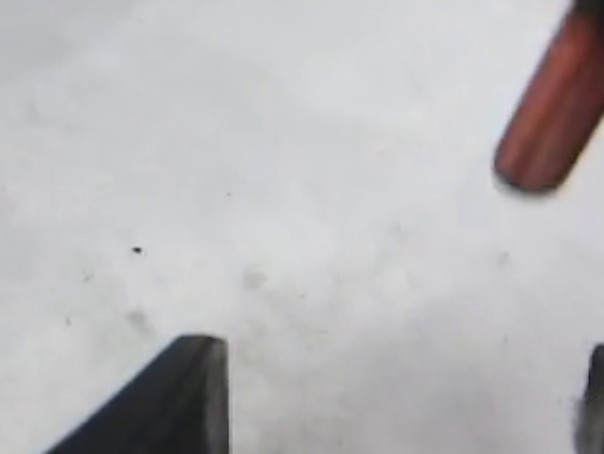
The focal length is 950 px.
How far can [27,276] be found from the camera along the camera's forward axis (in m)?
0.407

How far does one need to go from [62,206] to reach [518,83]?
38.0 cm

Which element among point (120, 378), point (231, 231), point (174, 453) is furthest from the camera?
point (231, 231)

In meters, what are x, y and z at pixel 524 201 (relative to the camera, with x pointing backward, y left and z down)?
(-0.575, -0.137, -0.016)

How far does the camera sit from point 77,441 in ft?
0.307

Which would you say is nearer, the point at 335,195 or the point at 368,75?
the point at 335,195

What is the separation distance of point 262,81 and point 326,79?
0.158 feet

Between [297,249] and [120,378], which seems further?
[297,249]

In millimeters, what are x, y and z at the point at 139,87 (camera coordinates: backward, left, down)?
(-528, 89, -77)

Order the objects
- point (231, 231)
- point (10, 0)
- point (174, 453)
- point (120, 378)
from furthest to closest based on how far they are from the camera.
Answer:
point (10, 0) > point (231, 231) > point (120, 378) > point (174, 453)

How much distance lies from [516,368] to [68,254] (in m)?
0.216

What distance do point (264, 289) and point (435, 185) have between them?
0.511 ft

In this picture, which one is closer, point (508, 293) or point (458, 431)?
point (458, 431)

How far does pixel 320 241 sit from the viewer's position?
485 millimetres

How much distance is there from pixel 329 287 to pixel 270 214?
0.053 m

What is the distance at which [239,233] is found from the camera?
1.538 feet

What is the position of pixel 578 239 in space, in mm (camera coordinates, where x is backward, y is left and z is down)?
(-567, -168, 8)

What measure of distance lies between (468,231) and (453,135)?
0.095 metres

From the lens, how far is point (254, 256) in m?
0.461

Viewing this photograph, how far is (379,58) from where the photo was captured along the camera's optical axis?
649 mm

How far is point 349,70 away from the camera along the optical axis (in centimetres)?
62.1

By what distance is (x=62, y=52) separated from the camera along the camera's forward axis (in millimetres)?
527

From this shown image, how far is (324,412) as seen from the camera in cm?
40.5
